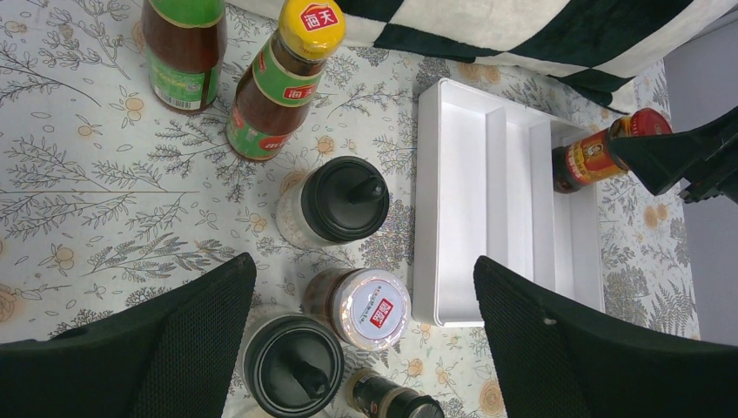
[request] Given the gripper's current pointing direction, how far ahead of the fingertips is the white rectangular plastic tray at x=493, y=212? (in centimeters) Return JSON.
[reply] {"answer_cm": 22.1}
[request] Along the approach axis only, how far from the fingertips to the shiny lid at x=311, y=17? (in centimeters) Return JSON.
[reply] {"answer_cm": 10.9}
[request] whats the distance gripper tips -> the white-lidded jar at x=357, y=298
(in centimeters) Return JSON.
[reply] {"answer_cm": 13.2}
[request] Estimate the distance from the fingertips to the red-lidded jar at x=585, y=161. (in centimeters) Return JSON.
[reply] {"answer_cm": 41.6}
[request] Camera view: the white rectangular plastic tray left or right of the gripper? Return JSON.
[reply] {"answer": "right"}
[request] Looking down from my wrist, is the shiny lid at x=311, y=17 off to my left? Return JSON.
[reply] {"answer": true}
